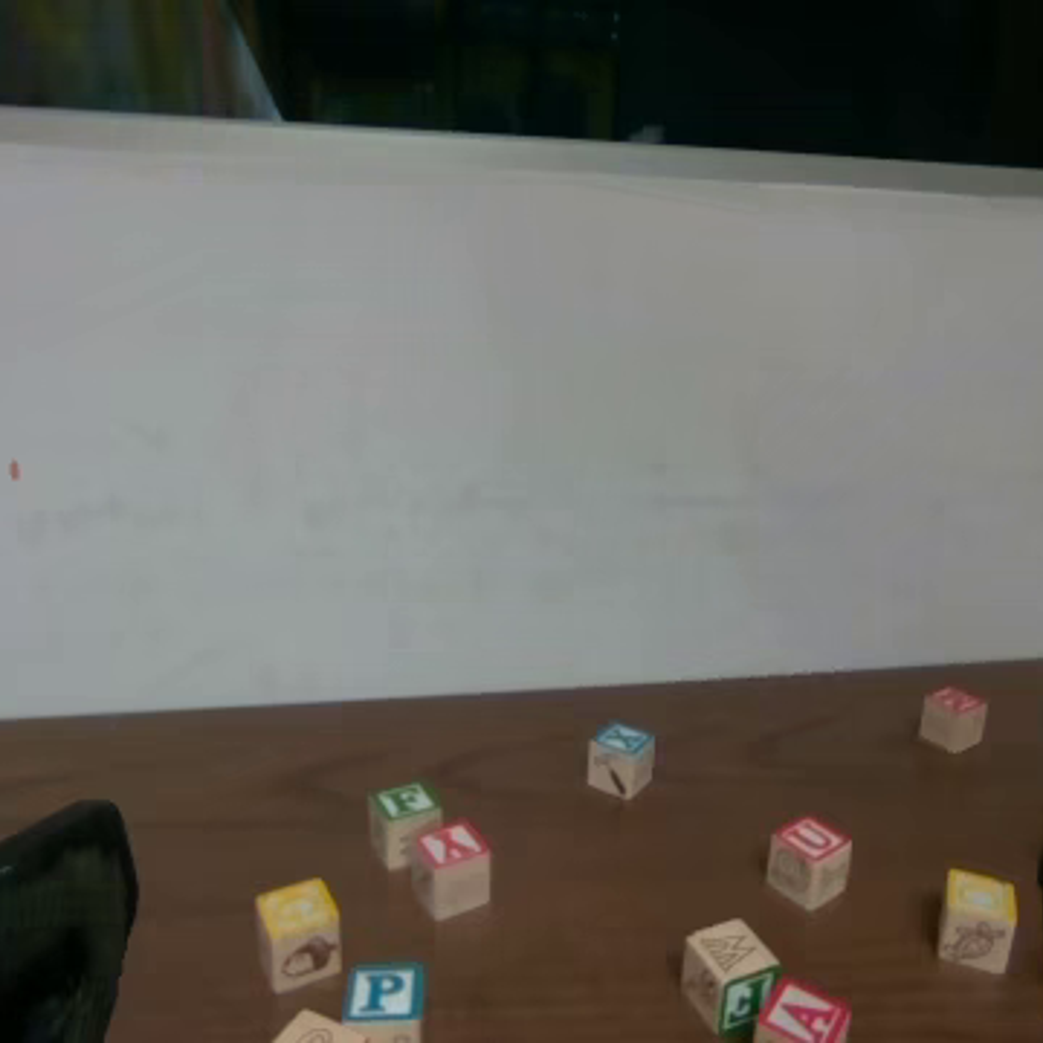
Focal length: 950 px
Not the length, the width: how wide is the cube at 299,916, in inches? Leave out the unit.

1.2

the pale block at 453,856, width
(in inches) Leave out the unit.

1.6

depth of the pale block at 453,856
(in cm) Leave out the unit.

45.5

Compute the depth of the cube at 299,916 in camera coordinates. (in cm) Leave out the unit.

41.1

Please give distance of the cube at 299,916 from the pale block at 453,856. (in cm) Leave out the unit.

7.7

